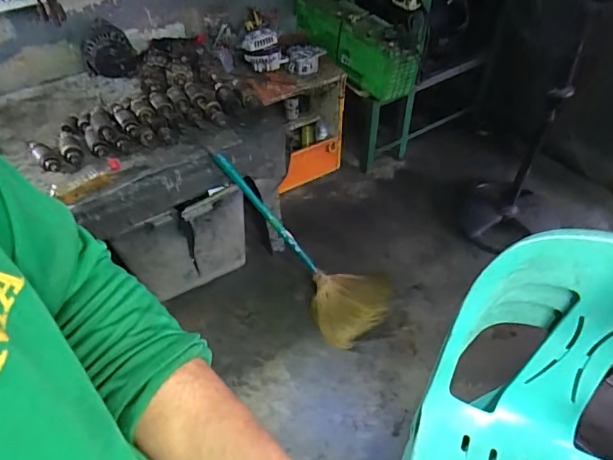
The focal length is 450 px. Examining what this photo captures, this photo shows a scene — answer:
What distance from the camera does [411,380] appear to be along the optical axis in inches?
56.62

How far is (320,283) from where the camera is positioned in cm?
153.5

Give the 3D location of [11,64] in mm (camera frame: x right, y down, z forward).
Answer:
(-1011, -570, 1548)

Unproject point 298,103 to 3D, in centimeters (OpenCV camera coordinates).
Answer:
(-3.7, -55.9, 198.5)

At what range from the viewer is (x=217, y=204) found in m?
1.430

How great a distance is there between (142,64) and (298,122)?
738 millimetres

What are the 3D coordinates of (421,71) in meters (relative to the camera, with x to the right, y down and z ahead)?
(0.439, -0.607, 1.726)

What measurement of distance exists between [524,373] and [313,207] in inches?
50.48

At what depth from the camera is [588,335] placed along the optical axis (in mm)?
694

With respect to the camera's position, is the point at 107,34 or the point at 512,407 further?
the point at 107,34

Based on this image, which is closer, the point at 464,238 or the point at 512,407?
the point at 512,407

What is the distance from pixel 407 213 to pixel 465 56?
726mm

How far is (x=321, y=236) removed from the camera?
1849 mm

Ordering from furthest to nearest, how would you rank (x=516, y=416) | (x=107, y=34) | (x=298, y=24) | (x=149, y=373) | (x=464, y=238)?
1. (x=298, y=24)
2. (x=464, y=238)
3. (x=107, y=34)
4. (x=516, y=416)
5. (x=149, y=373)

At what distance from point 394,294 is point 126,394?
4.649ft

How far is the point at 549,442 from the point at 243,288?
1.059 metres

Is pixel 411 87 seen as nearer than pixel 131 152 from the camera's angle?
No

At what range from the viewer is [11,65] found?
1549mm

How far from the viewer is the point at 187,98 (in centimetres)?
137.7

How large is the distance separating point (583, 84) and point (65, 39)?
184.7 cm

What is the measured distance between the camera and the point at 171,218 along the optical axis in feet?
4.387

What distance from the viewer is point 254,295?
5.217ft

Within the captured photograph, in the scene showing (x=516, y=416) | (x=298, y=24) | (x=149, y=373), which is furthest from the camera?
(x=298, y=24)
